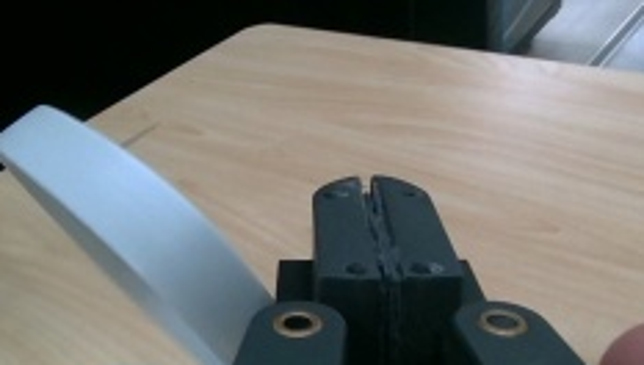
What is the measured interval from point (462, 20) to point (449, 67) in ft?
3.417

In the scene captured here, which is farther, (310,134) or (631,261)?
(310,134)

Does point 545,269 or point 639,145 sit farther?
point 639,145

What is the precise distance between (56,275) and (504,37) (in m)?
1.484

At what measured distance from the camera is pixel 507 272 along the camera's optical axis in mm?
297

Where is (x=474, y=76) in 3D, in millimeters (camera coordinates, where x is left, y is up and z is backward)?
(-117, 82, -467)

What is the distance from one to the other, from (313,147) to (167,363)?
0.189 meters

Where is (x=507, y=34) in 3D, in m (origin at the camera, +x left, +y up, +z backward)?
(-0.499, 0.399, -1.631)

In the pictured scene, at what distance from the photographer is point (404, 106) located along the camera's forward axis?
449 mm

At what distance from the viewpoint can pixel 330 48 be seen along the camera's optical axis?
0.557 metres

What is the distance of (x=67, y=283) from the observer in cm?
35.1

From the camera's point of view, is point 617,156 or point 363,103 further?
point 363,103

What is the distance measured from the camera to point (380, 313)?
8.1 centimetres

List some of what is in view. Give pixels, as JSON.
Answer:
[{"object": "white lid", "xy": [134, 219]}]

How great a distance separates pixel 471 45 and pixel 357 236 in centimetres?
148.5

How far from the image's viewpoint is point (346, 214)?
10.0 cm

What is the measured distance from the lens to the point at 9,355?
0.311 metres

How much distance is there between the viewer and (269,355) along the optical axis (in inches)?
2.61
